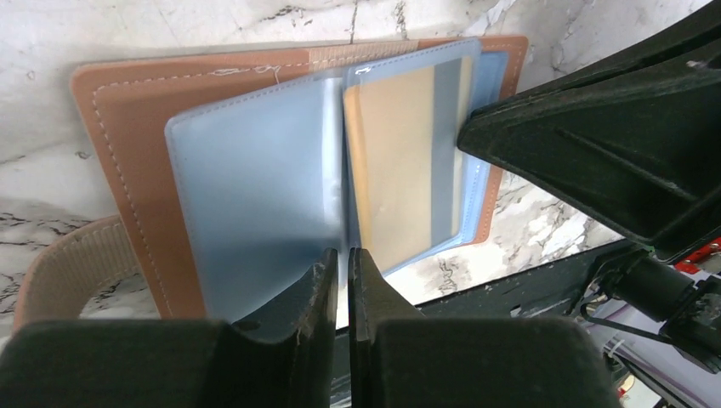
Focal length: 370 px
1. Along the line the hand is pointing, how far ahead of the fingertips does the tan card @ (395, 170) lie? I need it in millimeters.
Around 22 mm to go.
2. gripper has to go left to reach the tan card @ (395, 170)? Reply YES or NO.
NO
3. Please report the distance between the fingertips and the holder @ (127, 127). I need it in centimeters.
roughly 8.7 cm
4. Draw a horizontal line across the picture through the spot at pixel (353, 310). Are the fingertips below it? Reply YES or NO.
NO.
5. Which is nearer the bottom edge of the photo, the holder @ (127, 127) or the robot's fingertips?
The robot's fingertips are nearer the bottom of the photo than the holder @ (127, 127).
